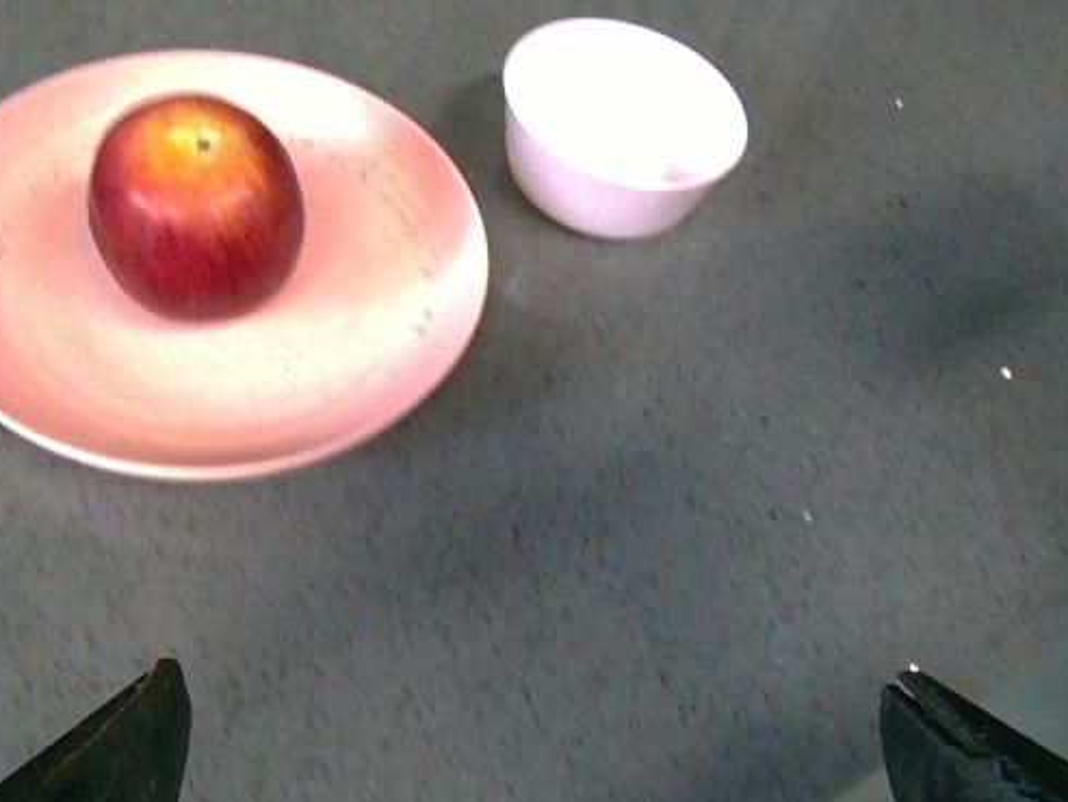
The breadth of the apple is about 7.5 cm.
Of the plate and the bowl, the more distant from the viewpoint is the bowl.
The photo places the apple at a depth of 29.5 cm.
